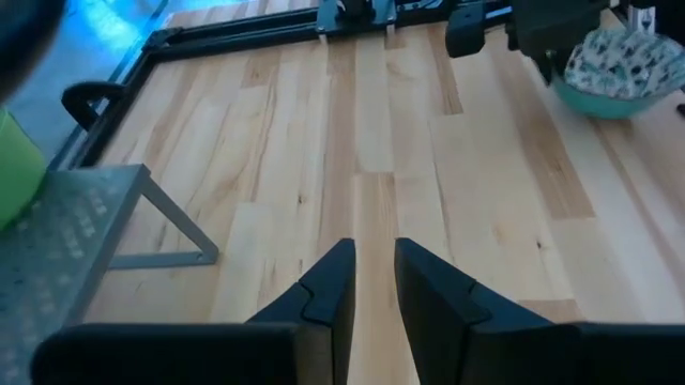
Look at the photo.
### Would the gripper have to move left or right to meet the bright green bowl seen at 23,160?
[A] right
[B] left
B

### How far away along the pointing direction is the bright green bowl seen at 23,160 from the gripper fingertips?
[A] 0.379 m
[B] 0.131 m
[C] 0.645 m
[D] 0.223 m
B

